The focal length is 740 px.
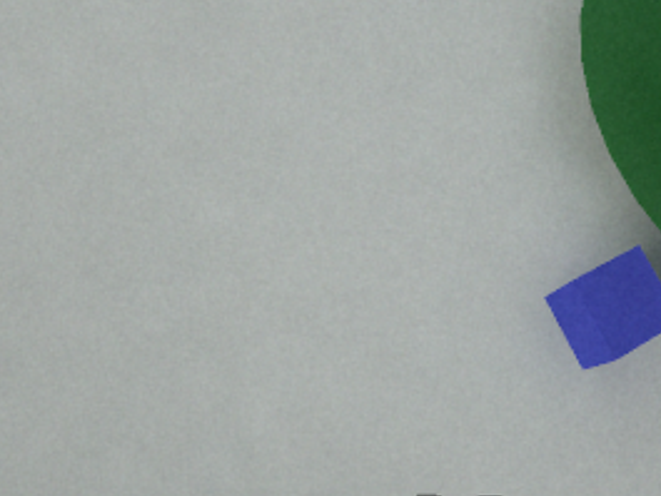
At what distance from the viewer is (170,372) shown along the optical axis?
0.206 meters

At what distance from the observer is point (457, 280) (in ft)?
0.707

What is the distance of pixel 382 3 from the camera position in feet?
0.779

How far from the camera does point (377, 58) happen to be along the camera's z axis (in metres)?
0.232

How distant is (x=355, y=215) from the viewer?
0.718ft

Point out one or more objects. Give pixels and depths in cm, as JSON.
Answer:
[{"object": "block", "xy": [612, 310], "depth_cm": 19.1}]

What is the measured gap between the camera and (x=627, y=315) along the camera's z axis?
19.1cm

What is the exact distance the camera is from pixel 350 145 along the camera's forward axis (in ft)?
0.735

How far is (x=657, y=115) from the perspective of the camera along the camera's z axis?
0.224 metres
